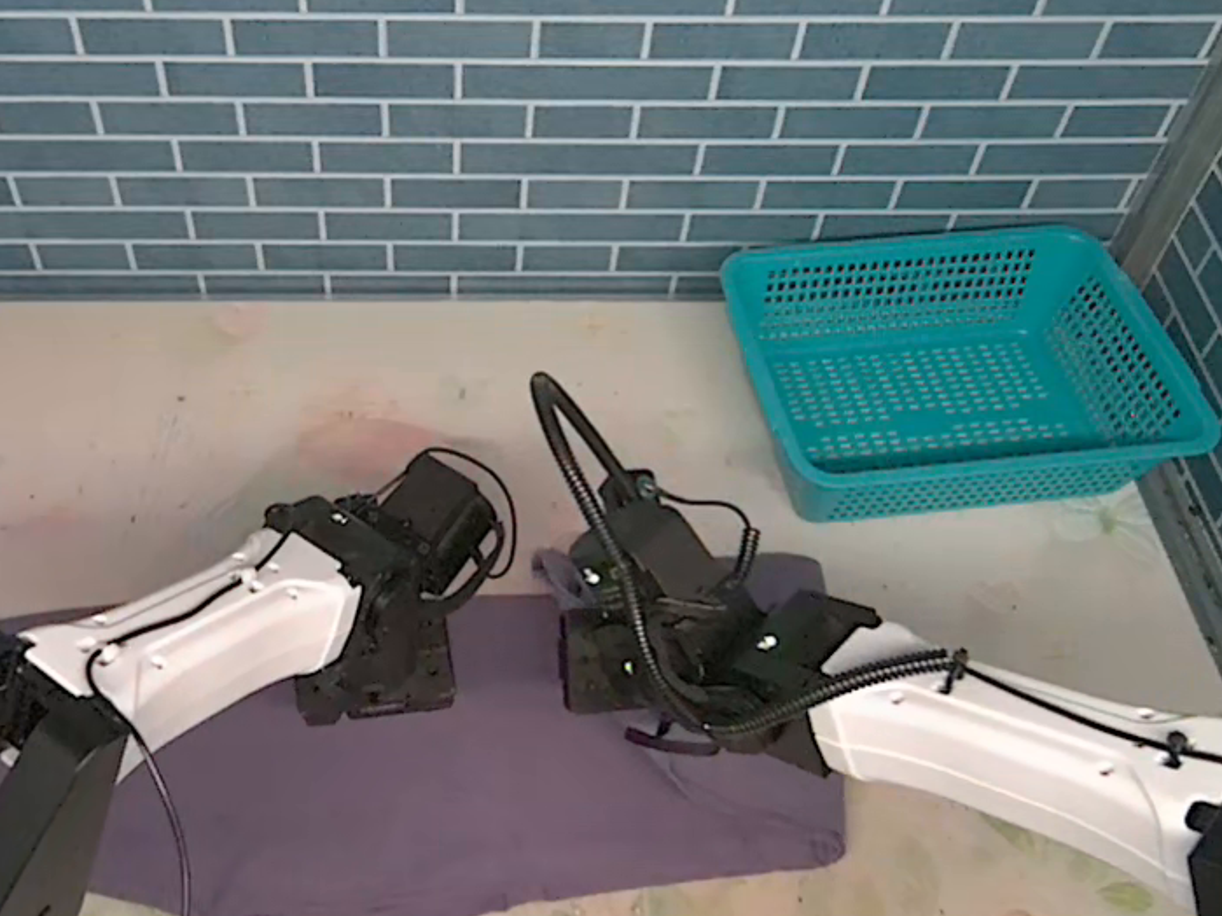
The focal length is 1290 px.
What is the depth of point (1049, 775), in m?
0.517
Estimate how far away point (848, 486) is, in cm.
100.4
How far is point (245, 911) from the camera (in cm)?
85.6
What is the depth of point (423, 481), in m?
0.758
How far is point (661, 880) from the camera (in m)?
0.880
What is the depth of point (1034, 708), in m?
0.540
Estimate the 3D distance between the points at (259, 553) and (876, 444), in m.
0.688
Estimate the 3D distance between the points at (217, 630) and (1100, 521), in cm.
82.9
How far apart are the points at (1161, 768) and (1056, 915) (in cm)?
45.3
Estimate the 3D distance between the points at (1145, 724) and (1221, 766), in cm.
3.5
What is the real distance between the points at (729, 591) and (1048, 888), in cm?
40.9
